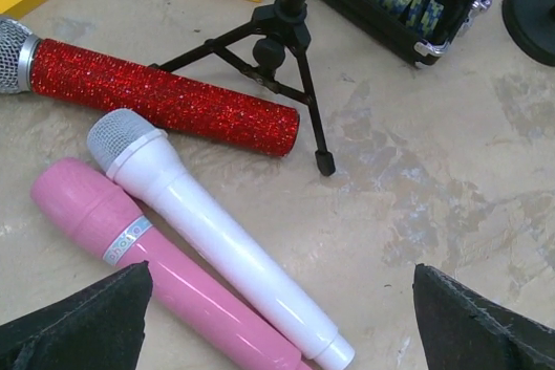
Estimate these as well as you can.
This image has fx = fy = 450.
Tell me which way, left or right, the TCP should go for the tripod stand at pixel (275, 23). left
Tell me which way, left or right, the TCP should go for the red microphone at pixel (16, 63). left
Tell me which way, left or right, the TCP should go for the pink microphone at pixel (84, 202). left
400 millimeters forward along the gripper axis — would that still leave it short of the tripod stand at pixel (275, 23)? no
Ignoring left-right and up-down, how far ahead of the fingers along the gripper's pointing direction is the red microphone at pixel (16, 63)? approximately 175 millimeters
